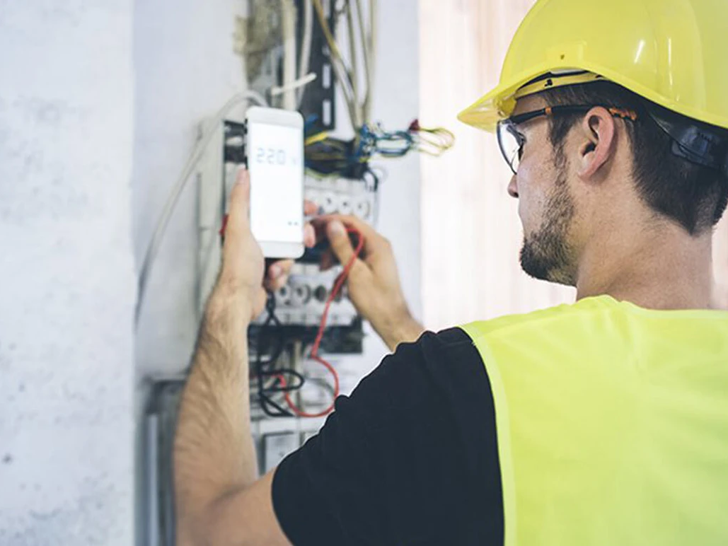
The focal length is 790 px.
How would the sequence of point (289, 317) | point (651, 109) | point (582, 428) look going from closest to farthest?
point (582, 428), point (651, 109), point (289, 317)

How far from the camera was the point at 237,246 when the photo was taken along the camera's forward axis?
1.17 metres

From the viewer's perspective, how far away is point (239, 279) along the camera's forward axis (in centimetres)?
116

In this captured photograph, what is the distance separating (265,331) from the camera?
4.22 feet

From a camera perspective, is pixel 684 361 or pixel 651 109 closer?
pixel 684 361

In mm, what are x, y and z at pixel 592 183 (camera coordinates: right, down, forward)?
(262, -103, 912)

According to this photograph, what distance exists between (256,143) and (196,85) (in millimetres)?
197

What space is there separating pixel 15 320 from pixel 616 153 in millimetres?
716

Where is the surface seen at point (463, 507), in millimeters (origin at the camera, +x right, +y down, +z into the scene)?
(90, 211, 716)

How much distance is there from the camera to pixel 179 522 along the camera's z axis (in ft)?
3.35

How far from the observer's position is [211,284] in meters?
1.30

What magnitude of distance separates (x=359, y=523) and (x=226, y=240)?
548mm

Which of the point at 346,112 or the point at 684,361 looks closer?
the point at 684,361

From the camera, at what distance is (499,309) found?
6.28 feet

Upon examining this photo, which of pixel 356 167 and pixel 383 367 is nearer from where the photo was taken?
pixel 383 367

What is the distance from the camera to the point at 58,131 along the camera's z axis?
96 centimetres

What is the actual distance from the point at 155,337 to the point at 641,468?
82 centimetres

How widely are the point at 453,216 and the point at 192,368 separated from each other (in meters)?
0.85

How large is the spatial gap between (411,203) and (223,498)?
85 cm

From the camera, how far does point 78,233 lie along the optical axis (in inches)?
38.1

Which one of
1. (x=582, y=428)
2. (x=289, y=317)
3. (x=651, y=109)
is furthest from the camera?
(x=289, y=317)

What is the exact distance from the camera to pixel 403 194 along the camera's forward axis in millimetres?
1625

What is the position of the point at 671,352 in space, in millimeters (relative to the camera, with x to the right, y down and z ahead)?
(282, 73, 731)
